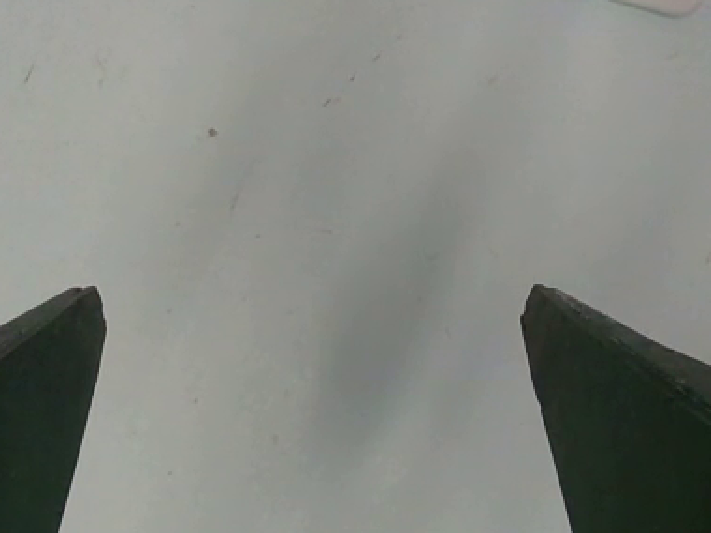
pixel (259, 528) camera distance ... 32.0 cm.
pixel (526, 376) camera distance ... 31.6 cm.
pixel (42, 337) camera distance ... 11.6 cm.
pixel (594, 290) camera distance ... 31.8 cm.
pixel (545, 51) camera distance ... 33.3 cm.
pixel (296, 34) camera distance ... 34.6 cm.
